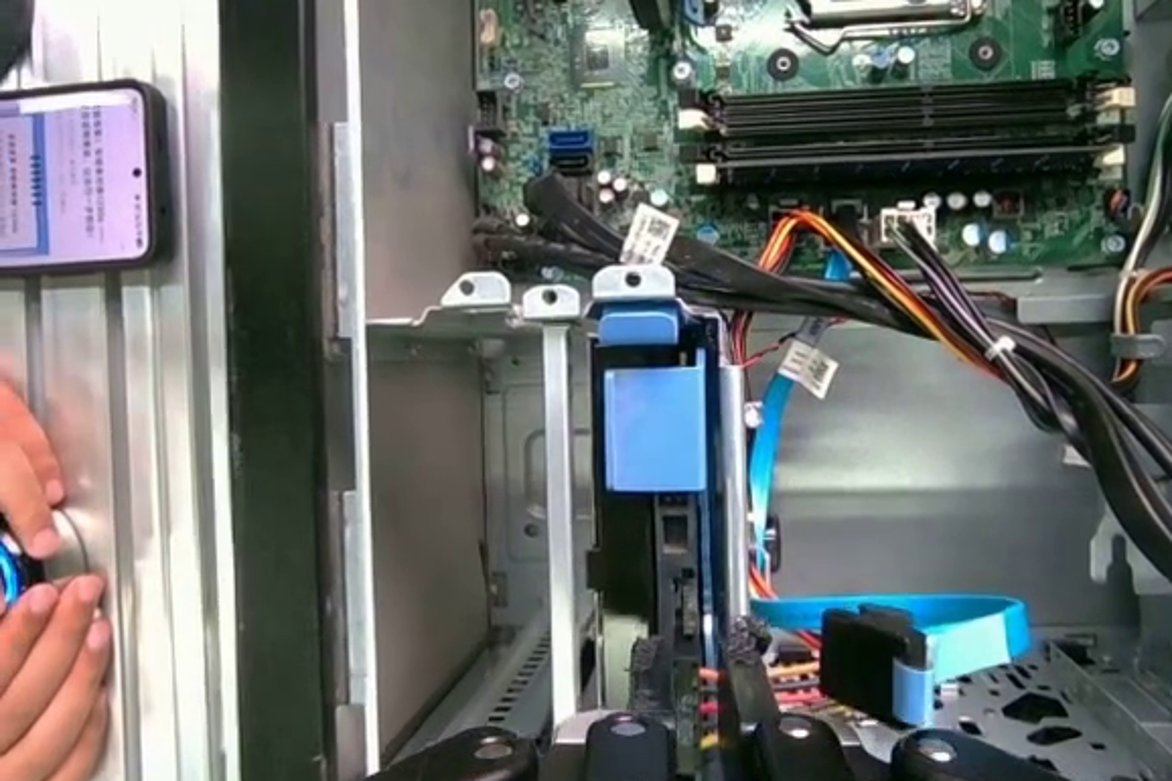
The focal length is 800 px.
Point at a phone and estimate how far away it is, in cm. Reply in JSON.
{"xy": [84, 147], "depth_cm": 33.7}
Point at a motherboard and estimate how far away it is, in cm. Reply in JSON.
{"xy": [733, 45], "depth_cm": 30.5}
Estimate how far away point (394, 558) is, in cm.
23.0
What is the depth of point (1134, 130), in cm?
27.6
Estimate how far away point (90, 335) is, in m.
0.352
